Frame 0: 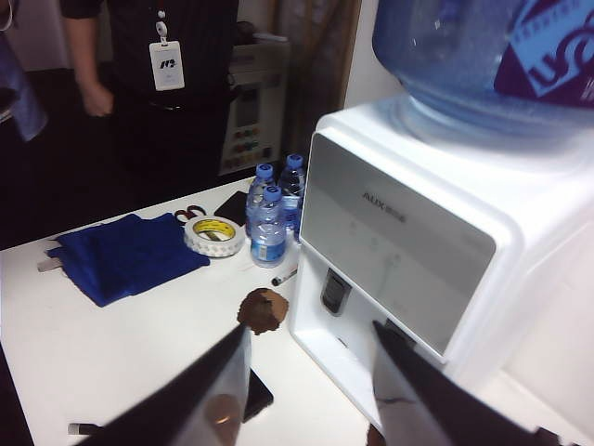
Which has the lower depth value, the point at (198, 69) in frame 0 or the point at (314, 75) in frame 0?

the point at (198, 69) in frame 0

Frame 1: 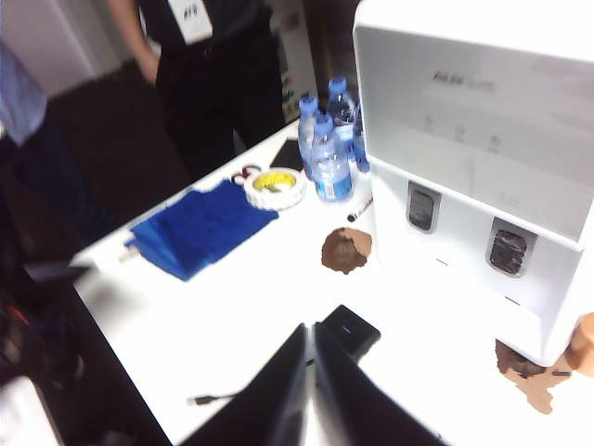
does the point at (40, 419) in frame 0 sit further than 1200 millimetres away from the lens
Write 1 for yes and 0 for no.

0

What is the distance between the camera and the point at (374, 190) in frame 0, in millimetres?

412 millimetres

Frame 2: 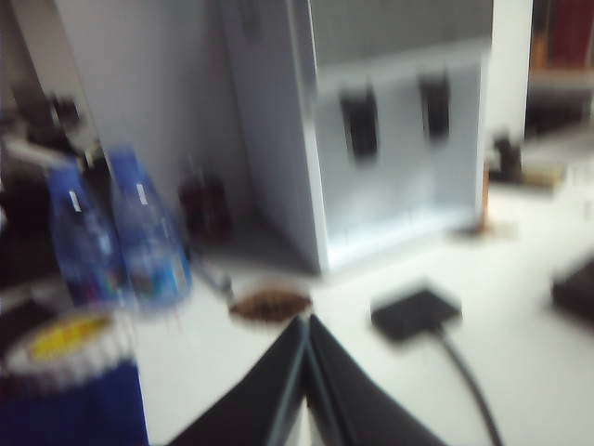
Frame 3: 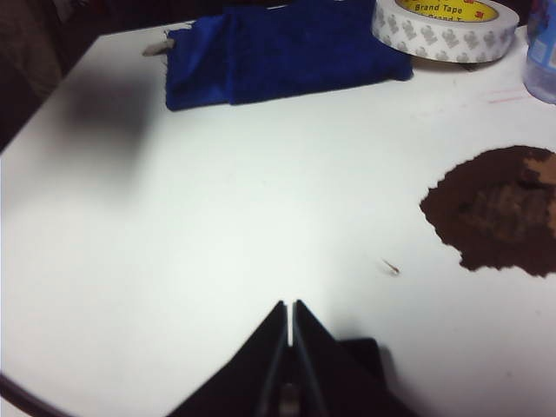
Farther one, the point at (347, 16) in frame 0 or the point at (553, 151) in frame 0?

the point at (347, 16) in frame 0

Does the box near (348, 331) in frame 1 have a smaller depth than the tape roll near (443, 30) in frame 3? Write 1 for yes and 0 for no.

0

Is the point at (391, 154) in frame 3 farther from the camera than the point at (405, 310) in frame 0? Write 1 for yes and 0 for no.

0

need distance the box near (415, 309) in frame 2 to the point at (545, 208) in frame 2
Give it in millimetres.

316 millimetres

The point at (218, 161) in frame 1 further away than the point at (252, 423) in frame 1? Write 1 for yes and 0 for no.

1

